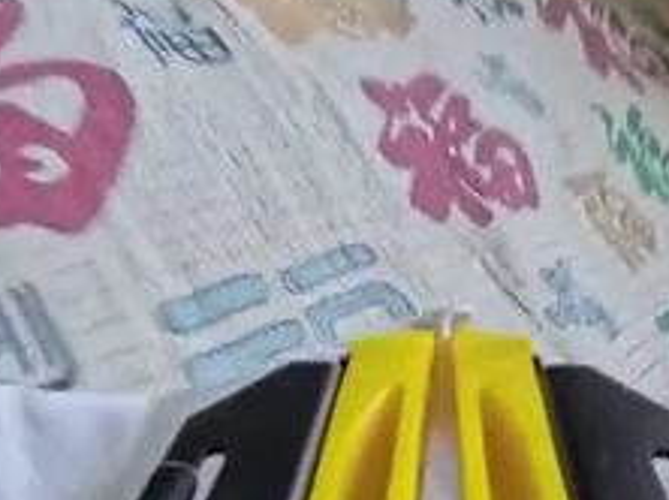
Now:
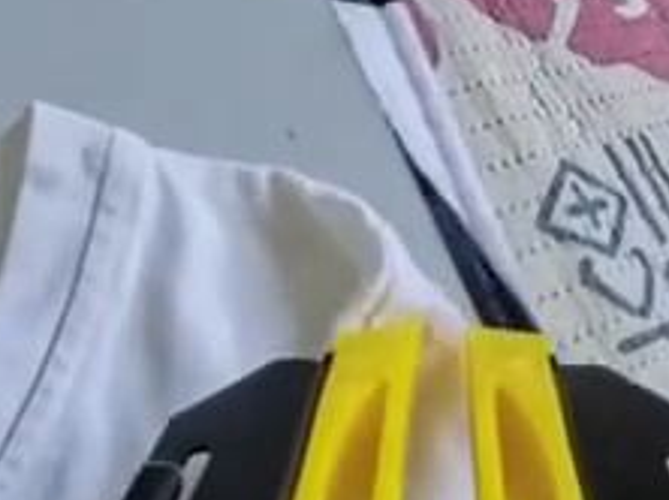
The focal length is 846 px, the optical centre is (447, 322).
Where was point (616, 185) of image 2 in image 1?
out of view
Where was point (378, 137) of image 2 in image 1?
out of view
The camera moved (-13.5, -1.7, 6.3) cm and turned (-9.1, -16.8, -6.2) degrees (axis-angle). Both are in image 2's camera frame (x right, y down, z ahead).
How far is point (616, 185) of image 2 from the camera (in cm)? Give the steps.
In image 1: out of view, so can't triangulate
Depth by eye ≈ 27.2 cm
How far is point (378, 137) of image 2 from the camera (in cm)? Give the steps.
In image 1: out of view, so can't triangulate
Depth by eye ≈ 22.7 cm
